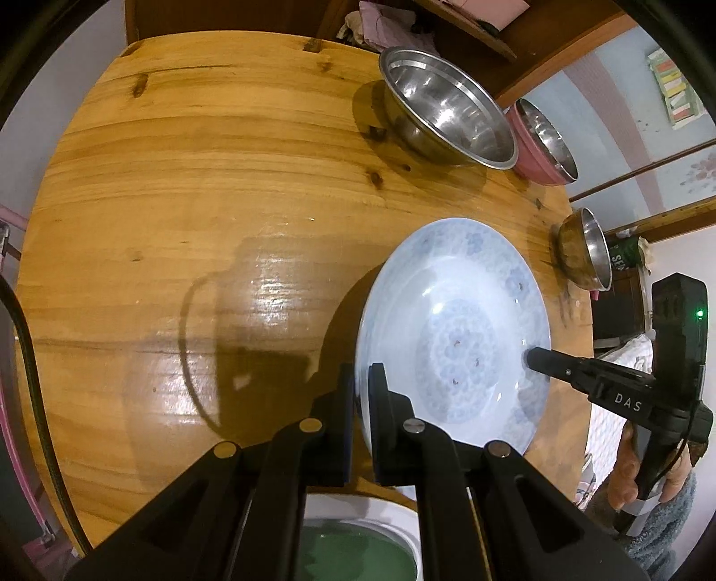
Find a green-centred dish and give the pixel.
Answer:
(353,545)

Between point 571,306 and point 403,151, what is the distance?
0.29 meters

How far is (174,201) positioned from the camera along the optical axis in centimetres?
13.5

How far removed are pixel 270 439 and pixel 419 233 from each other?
141mm

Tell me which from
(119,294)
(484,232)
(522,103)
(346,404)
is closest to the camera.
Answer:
(346,404)

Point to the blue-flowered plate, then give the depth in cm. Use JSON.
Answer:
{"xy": [455, 330], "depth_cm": 17.2}

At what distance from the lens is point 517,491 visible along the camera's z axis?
0.05 meters

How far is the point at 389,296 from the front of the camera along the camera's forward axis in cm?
14.0

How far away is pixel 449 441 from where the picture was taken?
6.8 centimetres

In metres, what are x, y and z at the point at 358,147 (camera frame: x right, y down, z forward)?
(0.002, -0.121, 0.190)

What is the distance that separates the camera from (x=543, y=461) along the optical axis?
0.23 m

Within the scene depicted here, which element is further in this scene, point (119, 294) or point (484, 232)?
point (484, 232)

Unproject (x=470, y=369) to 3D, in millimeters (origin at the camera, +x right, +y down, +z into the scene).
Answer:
(78, 45, 173)

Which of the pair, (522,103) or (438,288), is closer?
(438,288)

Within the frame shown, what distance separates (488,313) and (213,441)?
20.1 cm

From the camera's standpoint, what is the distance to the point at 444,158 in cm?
19.4

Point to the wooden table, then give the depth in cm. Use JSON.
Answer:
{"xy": [178, 202], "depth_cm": 13.6}

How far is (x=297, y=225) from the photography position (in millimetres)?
164

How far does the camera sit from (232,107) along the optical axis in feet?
0.51

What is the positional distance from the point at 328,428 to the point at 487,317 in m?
0.15
